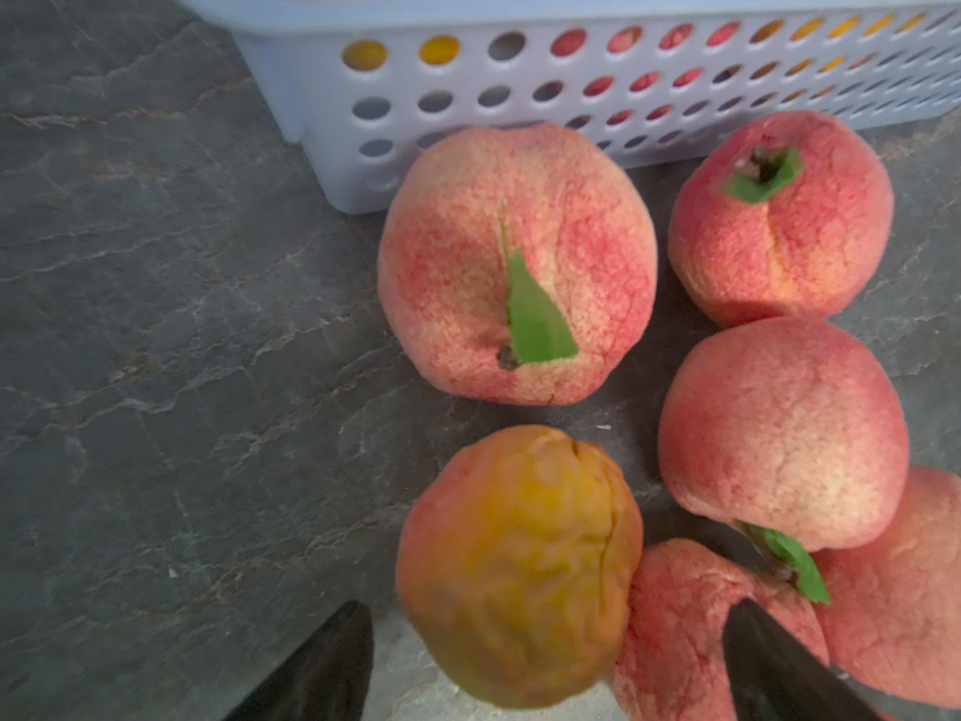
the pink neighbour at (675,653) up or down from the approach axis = down
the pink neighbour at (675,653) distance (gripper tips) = 1.6 in
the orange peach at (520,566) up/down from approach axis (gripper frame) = up by 0.6 in
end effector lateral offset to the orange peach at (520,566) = left by 0.2 in
